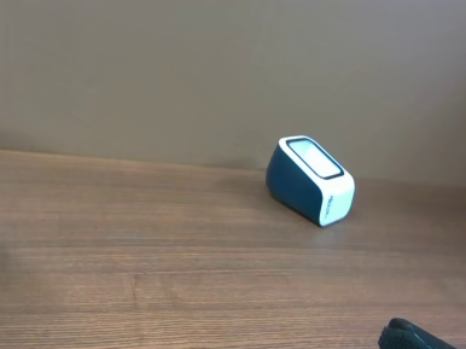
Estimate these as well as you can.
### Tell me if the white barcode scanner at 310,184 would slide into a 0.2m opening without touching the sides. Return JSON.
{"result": true}

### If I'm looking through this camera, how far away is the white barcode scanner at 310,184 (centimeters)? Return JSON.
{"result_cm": 53.3}

